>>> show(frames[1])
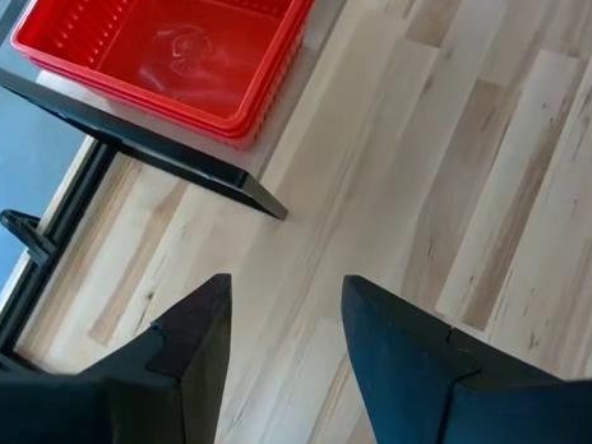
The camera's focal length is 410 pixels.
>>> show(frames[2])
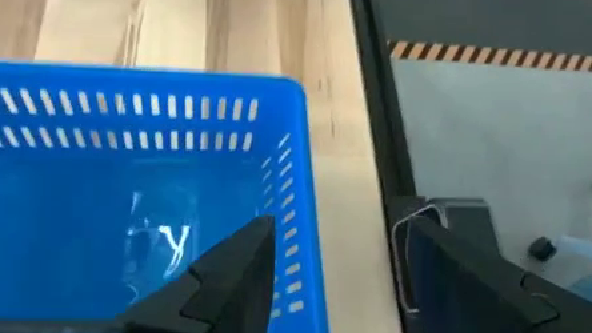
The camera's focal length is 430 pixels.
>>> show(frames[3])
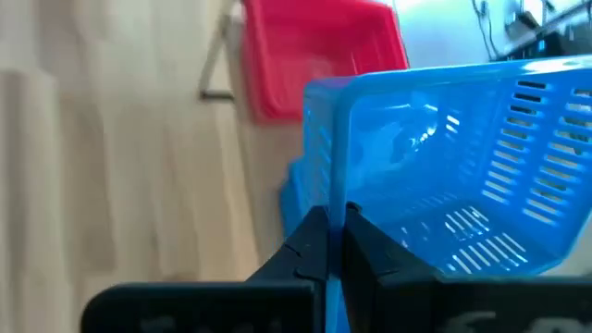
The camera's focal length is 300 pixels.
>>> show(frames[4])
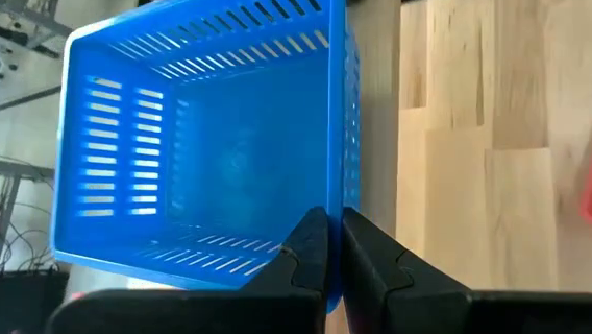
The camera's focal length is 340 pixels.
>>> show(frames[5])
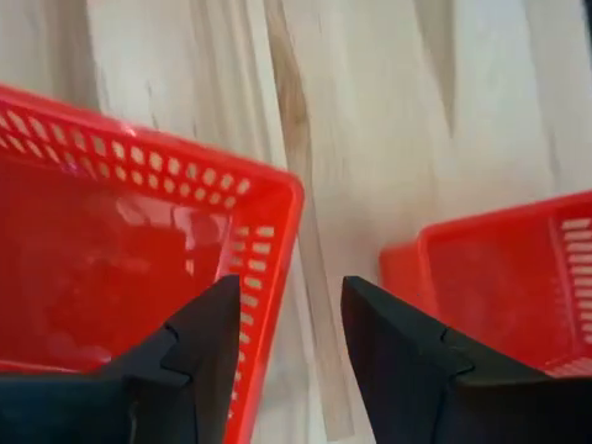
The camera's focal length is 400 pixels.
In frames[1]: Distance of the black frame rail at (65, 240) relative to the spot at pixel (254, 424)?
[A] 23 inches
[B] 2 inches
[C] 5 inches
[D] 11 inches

[D] 11 inches

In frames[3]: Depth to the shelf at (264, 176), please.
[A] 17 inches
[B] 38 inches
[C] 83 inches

[A] 17 inches

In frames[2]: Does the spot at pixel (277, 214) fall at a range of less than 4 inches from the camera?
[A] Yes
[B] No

[B] No

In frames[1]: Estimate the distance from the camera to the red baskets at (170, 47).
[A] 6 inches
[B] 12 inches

[B] 12 inches

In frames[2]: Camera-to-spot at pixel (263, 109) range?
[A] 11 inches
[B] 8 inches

[B] 8 inches

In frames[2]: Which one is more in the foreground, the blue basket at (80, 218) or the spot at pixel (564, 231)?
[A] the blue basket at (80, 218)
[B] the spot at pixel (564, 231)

[A] the blue basket at (80, 218)

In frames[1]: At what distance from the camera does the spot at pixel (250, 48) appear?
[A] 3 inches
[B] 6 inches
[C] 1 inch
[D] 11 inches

[D] 11 inches

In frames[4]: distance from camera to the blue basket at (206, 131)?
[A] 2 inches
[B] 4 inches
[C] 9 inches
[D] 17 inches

[C] 9 inches

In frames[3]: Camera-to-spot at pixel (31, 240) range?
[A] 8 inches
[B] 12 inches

[B] 12 inches

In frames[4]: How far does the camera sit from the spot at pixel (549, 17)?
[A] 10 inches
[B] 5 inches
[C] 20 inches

[A] 10 inches

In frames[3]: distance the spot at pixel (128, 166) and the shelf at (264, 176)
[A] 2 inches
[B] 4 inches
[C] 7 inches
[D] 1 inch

[C] 7 inches

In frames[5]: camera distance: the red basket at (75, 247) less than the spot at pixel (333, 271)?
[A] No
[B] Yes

[B] Yes

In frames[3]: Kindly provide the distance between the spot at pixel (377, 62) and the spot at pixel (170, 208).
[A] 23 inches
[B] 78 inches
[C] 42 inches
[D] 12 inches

[D] 12 inches

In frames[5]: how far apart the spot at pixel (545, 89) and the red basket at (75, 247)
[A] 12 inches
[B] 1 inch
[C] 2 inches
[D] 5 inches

[A] 12 inches

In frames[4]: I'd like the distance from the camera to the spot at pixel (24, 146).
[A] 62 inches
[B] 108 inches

[B] 108 inches

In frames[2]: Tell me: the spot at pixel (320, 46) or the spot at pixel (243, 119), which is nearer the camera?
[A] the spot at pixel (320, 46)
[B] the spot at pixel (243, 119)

[B] the spot at pixel (243, 119)

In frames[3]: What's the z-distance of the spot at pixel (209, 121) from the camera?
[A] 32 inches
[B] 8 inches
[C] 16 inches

[C] 16 inches

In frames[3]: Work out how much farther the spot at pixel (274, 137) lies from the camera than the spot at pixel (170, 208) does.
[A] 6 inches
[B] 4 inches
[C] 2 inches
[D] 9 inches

[B] 4 inches

